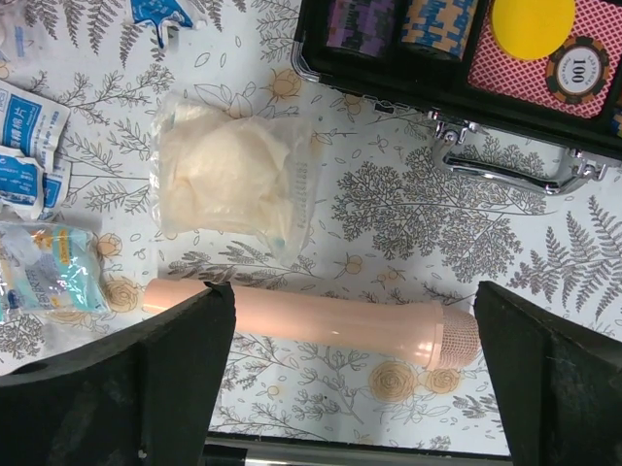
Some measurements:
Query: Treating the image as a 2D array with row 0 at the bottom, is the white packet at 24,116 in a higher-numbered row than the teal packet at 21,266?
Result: yes
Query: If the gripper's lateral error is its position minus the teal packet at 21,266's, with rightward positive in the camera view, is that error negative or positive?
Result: positive
